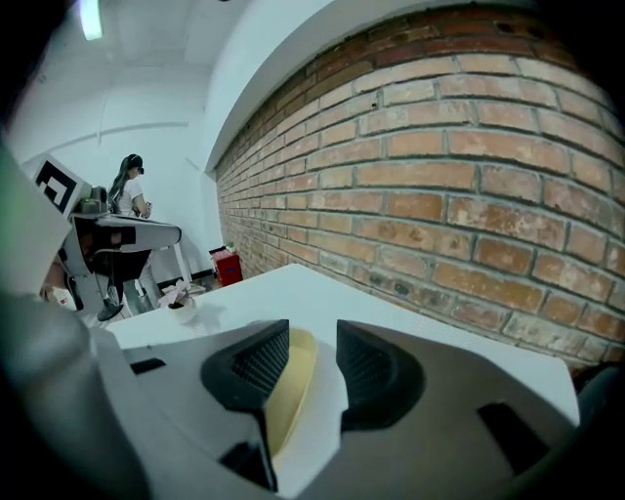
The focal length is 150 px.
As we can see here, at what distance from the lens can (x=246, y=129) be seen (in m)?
0.678

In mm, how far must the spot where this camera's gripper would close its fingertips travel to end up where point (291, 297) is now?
241

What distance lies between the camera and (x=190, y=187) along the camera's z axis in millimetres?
1429

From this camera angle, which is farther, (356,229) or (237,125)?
(237,125)

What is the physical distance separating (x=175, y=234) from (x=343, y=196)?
33.5 cm

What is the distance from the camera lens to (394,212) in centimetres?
26.4

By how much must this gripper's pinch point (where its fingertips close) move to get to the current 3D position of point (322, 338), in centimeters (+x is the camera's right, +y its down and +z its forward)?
(2.4, 10.0, 11.8)

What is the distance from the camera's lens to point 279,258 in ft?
2.108

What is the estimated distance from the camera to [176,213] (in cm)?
141.3

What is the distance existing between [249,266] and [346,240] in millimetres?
872

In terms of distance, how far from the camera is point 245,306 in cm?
29.7

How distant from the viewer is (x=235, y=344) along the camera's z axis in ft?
0.205

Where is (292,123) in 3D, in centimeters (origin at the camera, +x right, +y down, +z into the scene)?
(-6.7, -42.1, 41.1)

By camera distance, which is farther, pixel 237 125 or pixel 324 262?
pixel 237 125

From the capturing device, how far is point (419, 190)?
220 mm

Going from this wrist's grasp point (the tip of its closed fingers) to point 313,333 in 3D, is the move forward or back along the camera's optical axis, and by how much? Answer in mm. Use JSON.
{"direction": "forward", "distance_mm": 129}

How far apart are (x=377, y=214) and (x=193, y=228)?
209.1cm

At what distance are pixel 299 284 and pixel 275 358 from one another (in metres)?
0.300

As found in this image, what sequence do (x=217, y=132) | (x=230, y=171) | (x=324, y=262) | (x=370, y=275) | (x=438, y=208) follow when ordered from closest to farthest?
1. (x=438, y=208)
2. (x=370, y=275)
3. (x=324, y=262)
4. (x=217, y=132)
5. (x=230, y=171)

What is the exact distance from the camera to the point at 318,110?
326mm

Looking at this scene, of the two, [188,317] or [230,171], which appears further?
[230,171]

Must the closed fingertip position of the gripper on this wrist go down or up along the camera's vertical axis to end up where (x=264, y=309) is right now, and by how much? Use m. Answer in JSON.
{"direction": "down", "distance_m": 0.079}

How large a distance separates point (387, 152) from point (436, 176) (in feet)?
0.341

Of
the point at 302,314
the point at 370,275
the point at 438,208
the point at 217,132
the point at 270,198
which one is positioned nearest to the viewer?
the point at 438,208

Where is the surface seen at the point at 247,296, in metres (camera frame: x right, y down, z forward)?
(-0.157, 0.119, 0.330)

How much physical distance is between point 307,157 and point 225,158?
114.9cm

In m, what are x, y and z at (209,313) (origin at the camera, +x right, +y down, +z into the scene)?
(-0.218, 0.141, 0.260)
